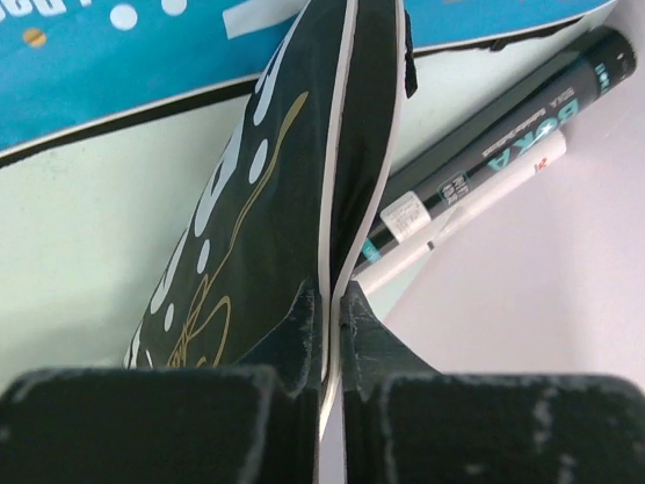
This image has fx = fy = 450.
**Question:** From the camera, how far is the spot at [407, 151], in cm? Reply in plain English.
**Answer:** The spot at [407, 151] has a depth from the camera of 49.3 centimeters.

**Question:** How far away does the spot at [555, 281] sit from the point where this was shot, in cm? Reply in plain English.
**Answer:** The estimated depth of the spot at [555, 281] from the camera is 62.1 centimeters.

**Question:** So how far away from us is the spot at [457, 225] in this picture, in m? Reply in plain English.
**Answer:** In this image, the depth of the spot at [457, 225] is roughly 0.569 meters.

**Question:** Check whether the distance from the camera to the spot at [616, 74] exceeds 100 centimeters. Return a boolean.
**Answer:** False

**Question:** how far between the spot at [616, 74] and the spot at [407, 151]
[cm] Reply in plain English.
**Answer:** The Euclidean distance from the spot at [616, 74] to the spot at [407, 151] measures 23.5 centimeters.

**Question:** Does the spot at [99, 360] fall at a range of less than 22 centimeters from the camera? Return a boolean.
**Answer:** False

